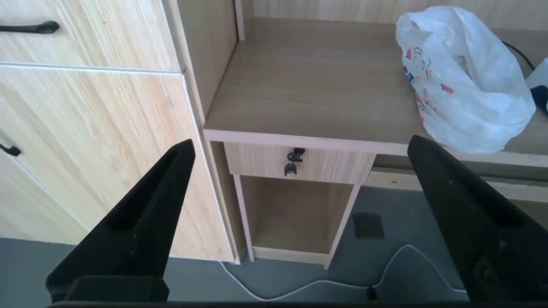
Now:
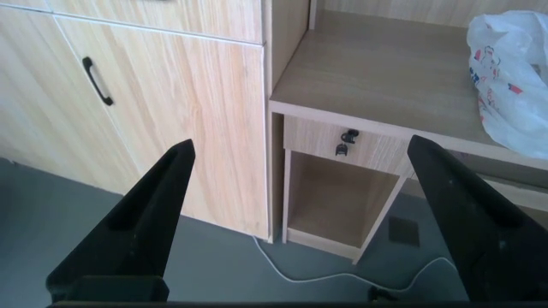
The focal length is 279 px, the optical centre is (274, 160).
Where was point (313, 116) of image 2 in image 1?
[254, 140]
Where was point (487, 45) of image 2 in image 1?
[416, 46]
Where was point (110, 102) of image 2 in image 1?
[17, 151]
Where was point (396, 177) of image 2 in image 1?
[351, 186]
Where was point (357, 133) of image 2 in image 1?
[303, 150]
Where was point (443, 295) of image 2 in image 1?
[413, 282]
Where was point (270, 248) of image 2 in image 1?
[238, 270]
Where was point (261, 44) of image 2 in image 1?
[180, 71]
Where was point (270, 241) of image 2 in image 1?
[237, 263]
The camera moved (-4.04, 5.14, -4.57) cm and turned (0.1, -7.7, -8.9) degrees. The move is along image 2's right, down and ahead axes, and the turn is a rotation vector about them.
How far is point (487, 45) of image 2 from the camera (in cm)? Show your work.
Match in image 1: (416, 46)
Lens distortion: small
With the camera's turn undone = (416, 46) rotated by (-0.1, 7.7, 8.9) degrees = (485, 65)
Disparity in y = 65 - 45 = 20 px
Pixels from centre = 65 - 160 = -95 px
Depth = (focal length * move down - pixels from centre * move ahead) / disparity = (279 * 5.14 - (-95) * (-4.57)) / 20 = (1434.06 - 434.15) / 20 = 999.91 / 20 = 50.0 cm
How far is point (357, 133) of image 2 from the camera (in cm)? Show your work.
Match in image 1: (303, 150)
Lens distortion: small
With the camera's turn undone = (303, 150) rotated by (-0.1, 7.7, 8.9) degrees = (343, 158)
Disparity in y = 158 - 133 = 25 px
Pixels from centre = 158 - 160 = -2 px
Depth = (focal length * move down - pixels from centre * move ahead) / disparity = (279 * 5.14 - (-2) * (-4.57)) / 25 = (1434.06 - 9.14) / 25 = 1424.92 / 25 = 57.0 cm
